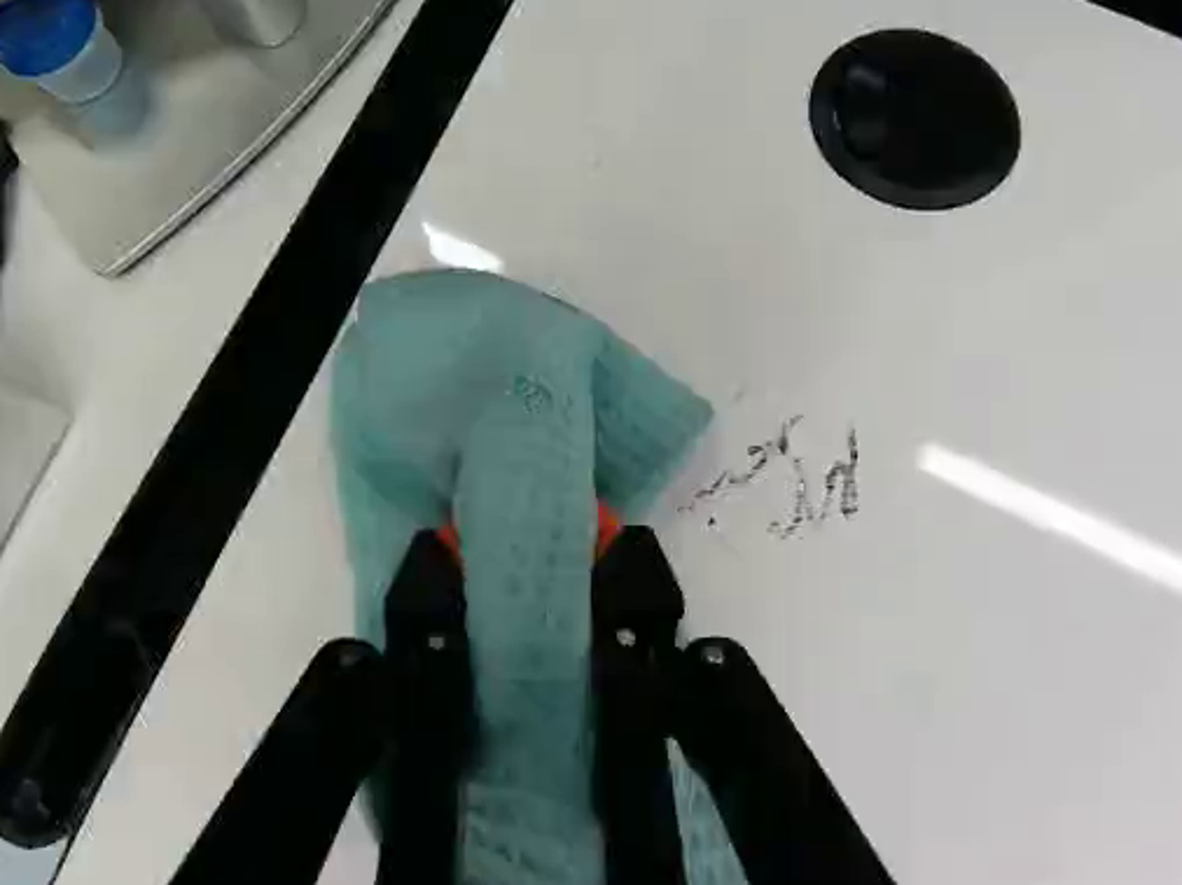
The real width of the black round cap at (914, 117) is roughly 91 millimeters.
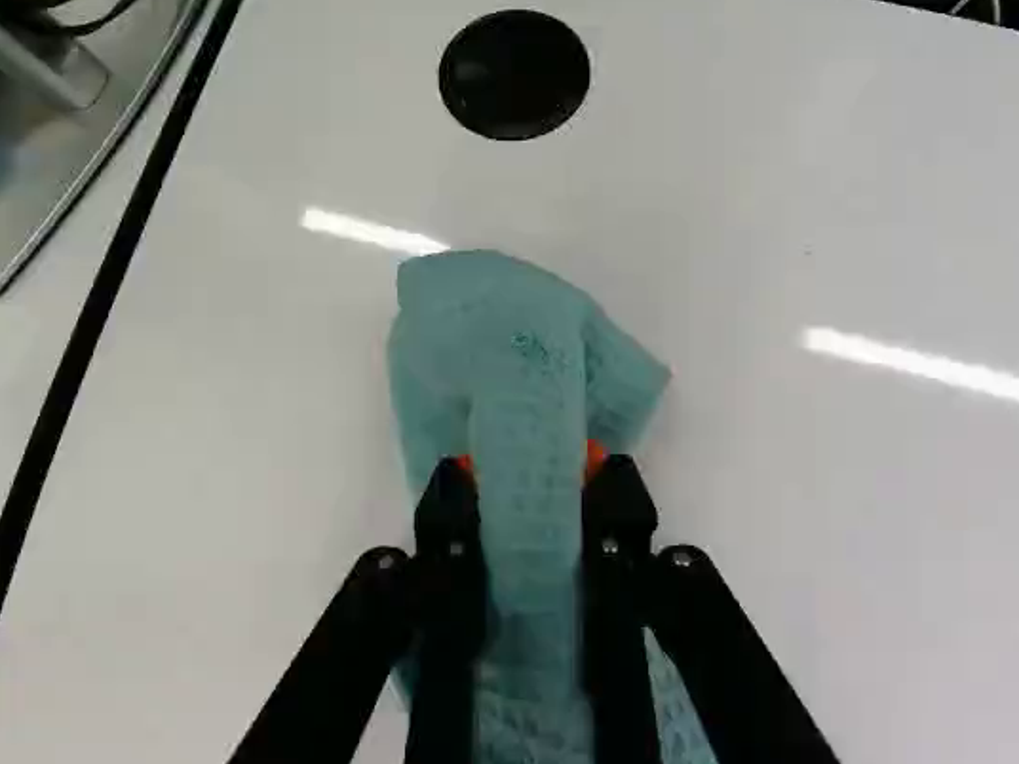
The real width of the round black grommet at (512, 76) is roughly 90 millimeters.
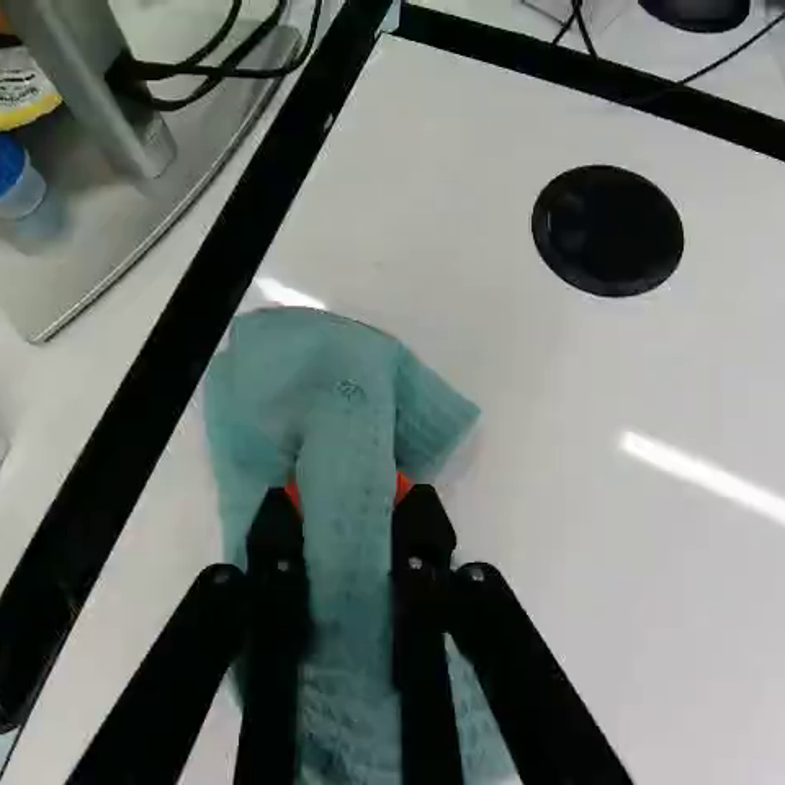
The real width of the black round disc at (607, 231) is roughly 90 millimeters.
